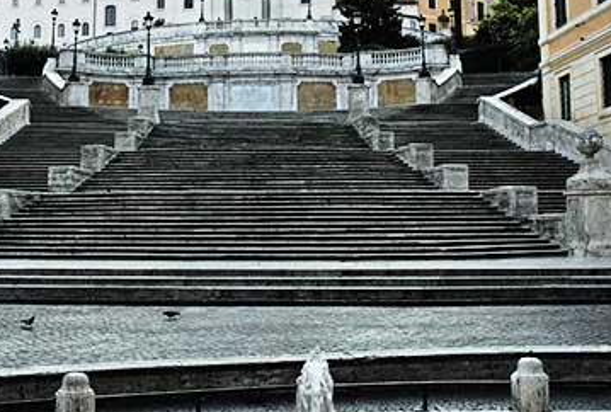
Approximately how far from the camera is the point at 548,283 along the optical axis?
578 inches

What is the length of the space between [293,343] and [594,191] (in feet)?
31.6

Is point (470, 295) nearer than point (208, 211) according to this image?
Yes

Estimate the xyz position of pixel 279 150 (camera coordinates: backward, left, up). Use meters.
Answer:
(-26.95, 0.77, 1.67)

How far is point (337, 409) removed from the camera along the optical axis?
736cm

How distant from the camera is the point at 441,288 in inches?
555

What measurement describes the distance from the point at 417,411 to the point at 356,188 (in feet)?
52.5

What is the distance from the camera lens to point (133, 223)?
64.1 ft

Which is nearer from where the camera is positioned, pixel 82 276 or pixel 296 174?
pixel 82 276

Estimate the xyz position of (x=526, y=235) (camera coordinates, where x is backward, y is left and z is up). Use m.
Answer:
(-18.83, -4.57, -0.60)

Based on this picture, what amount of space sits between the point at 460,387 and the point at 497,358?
41 centimetres

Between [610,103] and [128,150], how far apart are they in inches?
603

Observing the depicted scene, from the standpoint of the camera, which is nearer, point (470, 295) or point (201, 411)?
point (201, 411)

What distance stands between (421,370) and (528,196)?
41.4 feet

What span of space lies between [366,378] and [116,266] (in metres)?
9.10

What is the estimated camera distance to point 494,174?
2459 cm

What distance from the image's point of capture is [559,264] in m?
15.7

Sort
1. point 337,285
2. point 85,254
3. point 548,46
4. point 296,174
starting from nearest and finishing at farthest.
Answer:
point 337,285 → point 85,254 → point 296,174 → point 548,46

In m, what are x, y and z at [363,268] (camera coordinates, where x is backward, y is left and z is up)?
(-15.64, -0.99, -1.06)

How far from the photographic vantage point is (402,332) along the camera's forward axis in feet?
35.7

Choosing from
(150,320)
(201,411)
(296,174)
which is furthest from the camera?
(296,174)

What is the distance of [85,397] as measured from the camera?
6.06 meters

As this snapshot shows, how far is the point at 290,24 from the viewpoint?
60.0m
